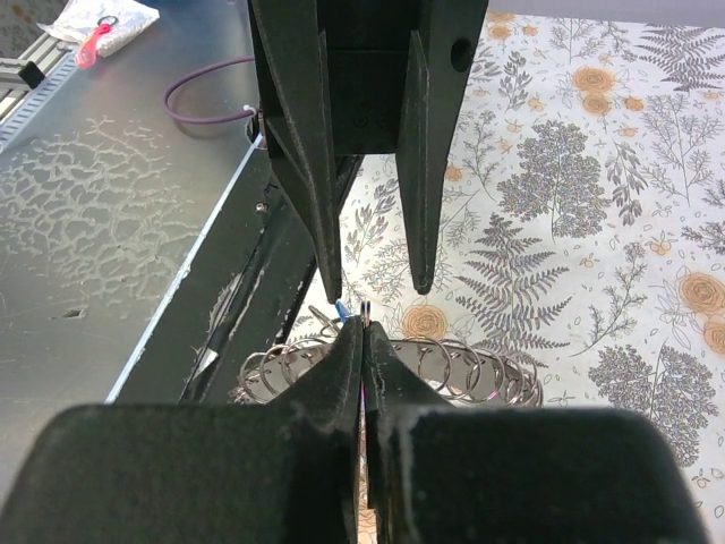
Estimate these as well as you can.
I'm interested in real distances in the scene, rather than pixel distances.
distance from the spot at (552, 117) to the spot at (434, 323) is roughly 282 mm
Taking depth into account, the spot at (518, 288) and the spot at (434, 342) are 94 mm apart.
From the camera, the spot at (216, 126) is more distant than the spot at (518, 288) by 150 mm.
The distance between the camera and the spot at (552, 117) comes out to 490 mm.
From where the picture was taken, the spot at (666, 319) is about 365 mm away.
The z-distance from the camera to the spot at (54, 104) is 607 mm.
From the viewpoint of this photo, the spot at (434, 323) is 388 mm away.
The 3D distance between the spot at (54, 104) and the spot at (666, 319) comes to 773 mm.
